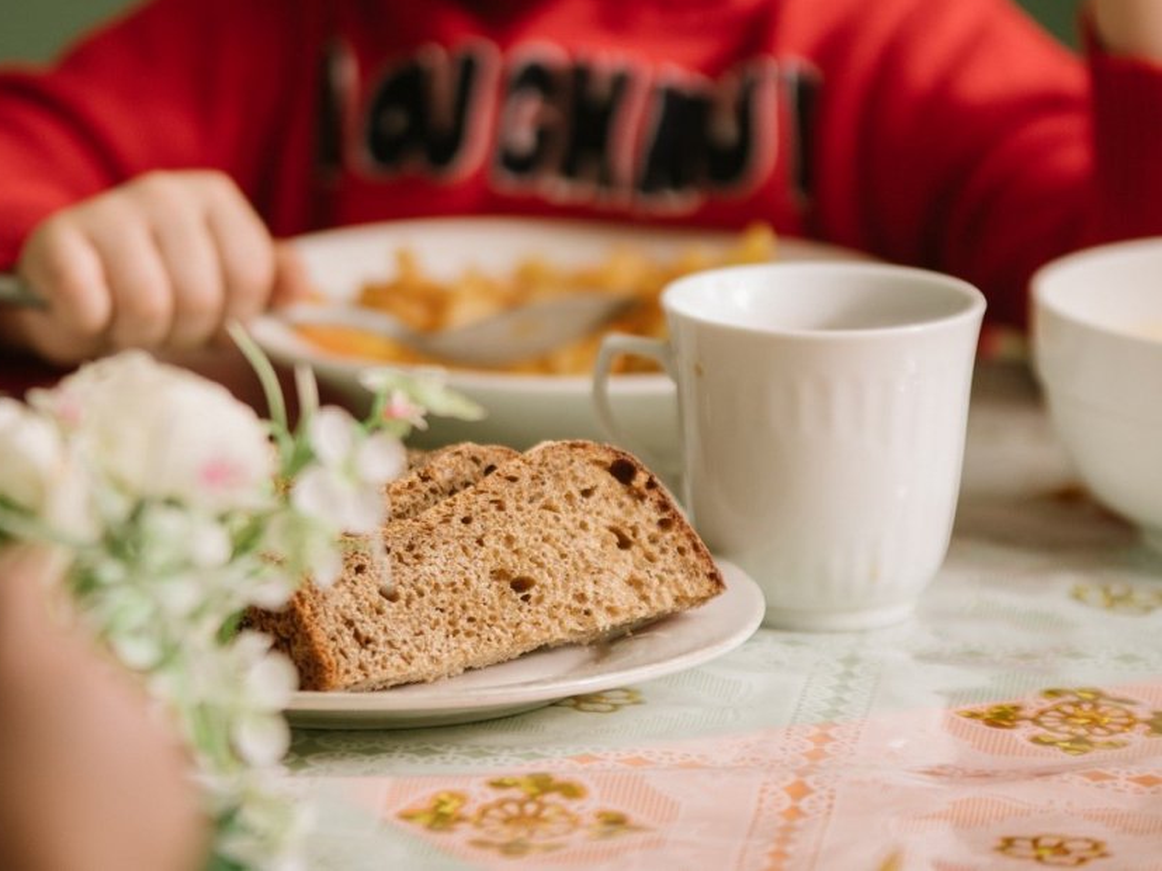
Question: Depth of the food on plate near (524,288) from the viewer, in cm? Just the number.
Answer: 79.5

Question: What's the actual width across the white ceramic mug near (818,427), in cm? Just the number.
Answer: 8.7

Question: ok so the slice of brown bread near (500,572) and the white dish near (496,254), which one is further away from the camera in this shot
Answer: white dish

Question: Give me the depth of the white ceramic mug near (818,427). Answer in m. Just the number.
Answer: 0.593

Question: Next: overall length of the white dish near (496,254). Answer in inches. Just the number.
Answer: 7.9

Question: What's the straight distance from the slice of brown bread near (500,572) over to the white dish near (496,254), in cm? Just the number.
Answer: 30.0

